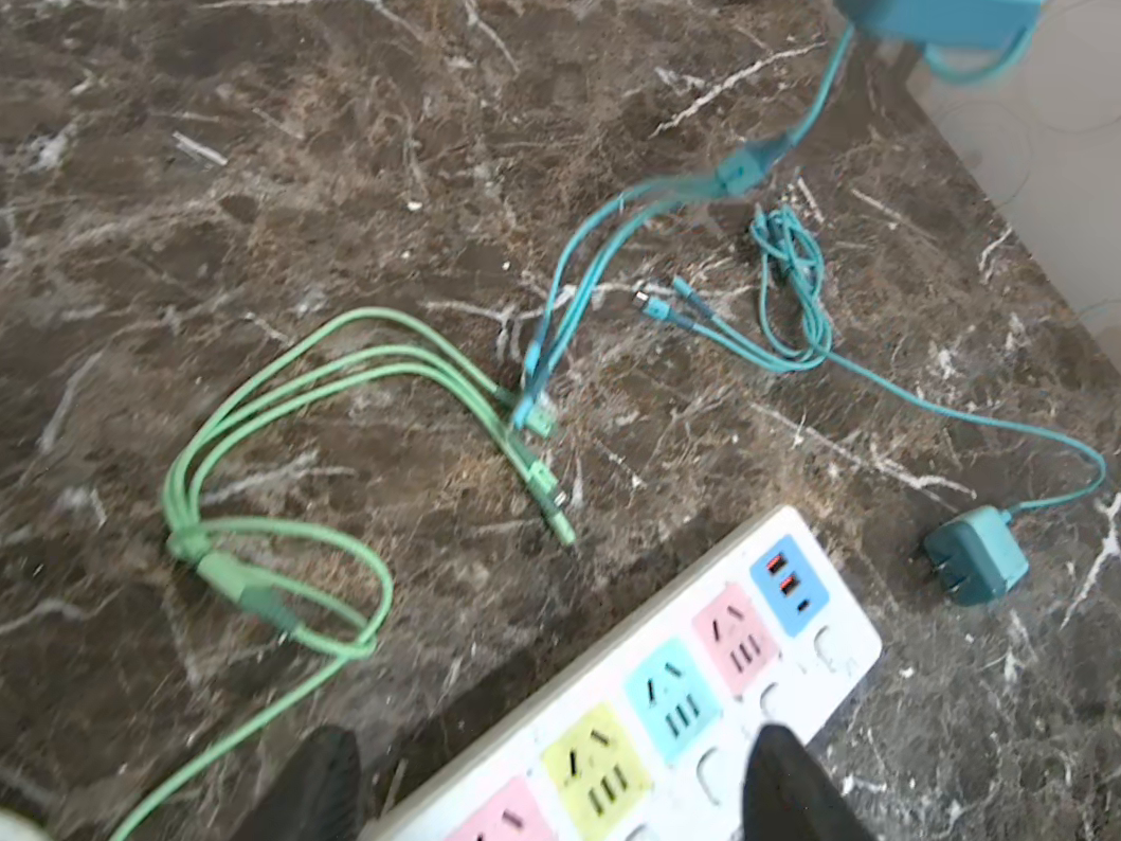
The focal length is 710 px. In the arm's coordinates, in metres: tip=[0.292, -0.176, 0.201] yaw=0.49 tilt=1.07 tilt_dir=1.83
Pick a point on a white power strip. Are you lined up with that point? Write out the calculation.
White power strip: at (575, 822)
Where the gripper would land, going straight down: (335, 807)
Offset right in the picture ≈ 0.078 m
Offset up in the picture ≈ -0.004 m
Picture right, in the arm's axes = (cos(yaw), sin(yaw)) = (cos(0.49), sin(0.49)) = (0.882, 0.471)
Picture up, in the arm's axes = (-sin(yaw), cos(yaw)) = (-0.471, 0.882)
Move = offset right * picture right + offset up * picture up = 0.078 * (0.882, 0.471) + (-0.004) * (-0.471, 0.882) = (0.071, 0.033) m
Goal = tip + move = (0.292, -0.176) + (0.071, 0.033) = (0.363, -0.143) m
Distance to move = sqrt(0.071^2 + 0.033^2) = 0.078 m
Lined up (within 0.02 m)? 0.078 >= 0.02, so no
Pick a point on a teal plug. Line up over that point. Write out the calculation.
Teal plug: at (977, 557)
Where the gripper would land, going straight down: (335, 807)
Offset right in the picture ≈ 0.327 m
Offset up in the picture ≈ 0.114 m
Picture right, in the arm's axes = (cos(yaw), sin(yaw)) = (cos(0.49), sin(0.49)) = (0.882, 0.471)
Picture up, in the arm's axes = (-sin(yaw), cos(yaw)) = (-0.471, 0.882)
Move = offset right * picture right + offset up * picture up = 0.327 * (0.882, 0.471) + 0.114 * (-0.471, 0.882) = (0.235, 0.255) m
Goal = tip + move = (0.292, -0.176) + (0.235, 0.255) = (0.527, 0.079) m
Distance to move = sqrt(0.235^2 + 0.255^2) = 0.347 m
Lined up to begin with (within 0.02 m)? 0.347 >= 0.02, so no
